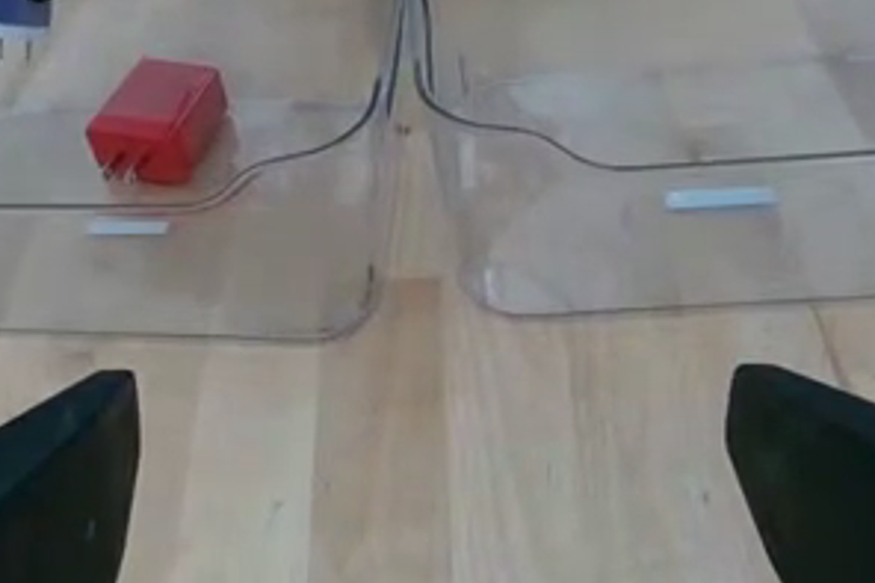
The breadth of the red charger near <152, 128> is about six centimetres.
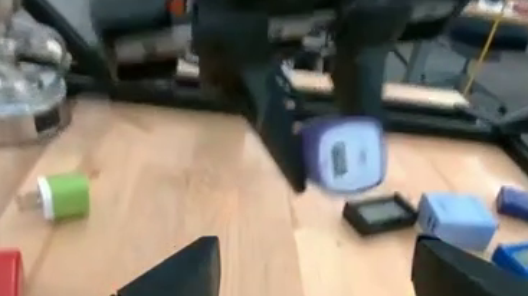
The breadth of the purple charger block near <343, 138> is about three centimetres.
